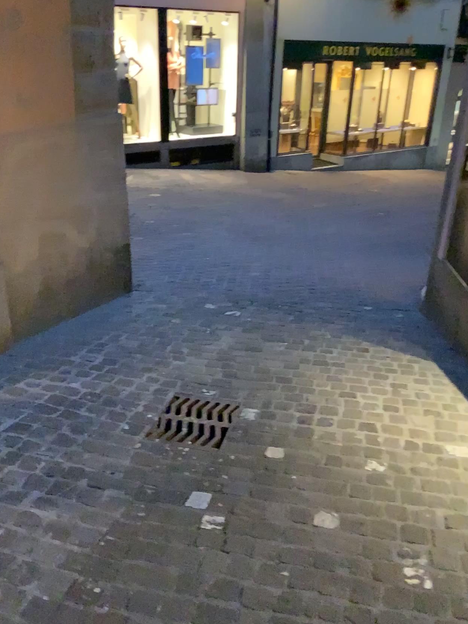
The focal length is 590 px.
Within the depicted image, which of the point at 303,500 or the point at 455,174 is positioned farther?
the point at 455,174

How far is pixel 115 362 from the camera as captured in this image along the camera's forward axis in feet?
11.3

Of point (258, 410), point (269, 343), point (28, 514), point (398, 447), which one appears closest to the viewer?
point (28, 514)

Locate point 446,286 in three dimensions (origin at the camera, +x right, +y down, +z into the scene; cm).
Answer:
(154, -18, 434)

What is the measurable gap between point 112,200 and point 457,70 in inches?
103

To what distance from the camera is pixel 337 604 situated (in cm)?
177

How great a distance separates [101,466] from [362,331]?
7.61 ft

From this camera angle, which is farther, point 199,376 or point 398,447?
point 199,376

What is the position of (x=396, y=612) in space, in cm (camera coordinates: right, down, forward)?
(47, 88, 175)

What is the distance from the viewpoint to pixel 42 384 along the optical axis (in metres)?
3.05

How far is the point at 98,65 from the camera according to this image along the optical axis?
12.8ft

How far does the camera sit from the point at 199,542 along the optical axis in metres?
2.03

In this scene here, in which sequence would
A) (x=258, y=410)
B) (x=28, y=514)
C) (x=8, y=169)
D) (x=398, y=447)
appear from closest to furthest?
(x=28, y=514)
(x=398, y=447)
(x=258, y=410)
(x=8, y=169)

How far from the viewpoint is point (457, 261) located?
4.17 meters

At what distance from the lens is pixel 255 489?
236 cm

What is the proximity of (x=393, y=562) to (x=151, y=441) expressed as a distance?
118cm

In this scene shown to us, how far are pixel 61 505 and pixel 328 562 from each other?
3.17 ft

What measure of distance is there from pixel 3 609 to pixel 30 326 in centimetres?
218

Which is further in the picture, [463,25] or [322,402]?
[463,25]

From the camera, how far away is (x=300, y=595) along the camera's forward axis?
1800mm

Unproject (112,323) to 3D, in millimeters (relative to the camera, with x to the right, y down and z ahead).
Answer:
(-833, 79, 4060)

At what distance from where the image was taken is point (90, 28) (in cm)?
374

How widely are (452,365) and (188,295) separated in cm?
209
